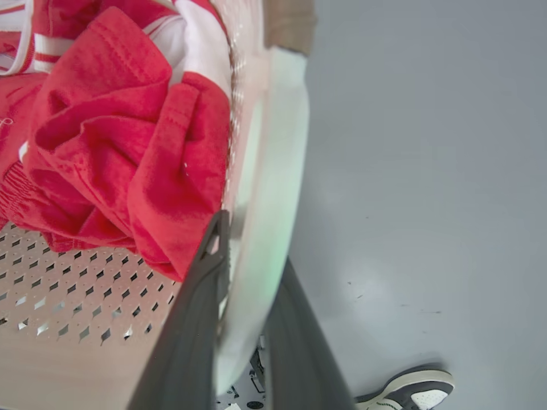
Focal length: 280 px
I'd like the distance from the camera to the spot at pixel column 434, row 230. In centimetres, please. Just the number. 42.8
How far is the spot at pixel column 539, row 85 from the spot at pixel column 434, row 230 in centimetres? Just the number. 20.9
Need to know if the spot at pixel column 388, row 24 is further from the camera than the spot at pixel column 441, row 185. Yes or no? No.
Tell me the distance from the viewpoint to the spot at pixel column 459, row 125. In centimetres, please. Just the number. 36.4
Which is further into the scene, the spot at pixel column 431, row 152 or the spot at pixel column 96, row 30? spot at pixel column 431, row 152
